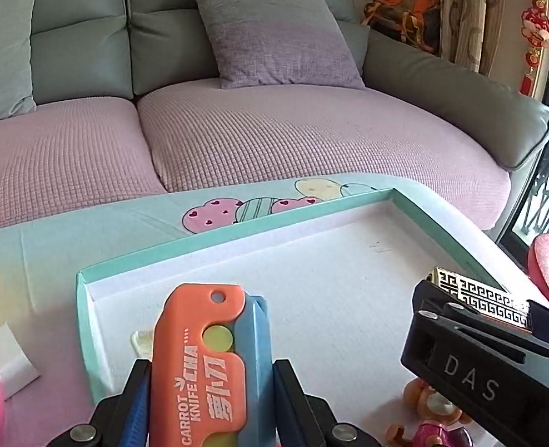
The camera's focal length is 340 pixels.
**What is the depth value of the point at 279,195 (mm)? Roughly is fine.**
About 350 millimeters.

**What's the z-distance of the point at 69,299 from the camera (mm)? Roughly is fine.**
About 210 millimeters.

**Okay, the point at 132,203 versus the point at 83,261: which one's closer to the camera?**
The point at 83,261.

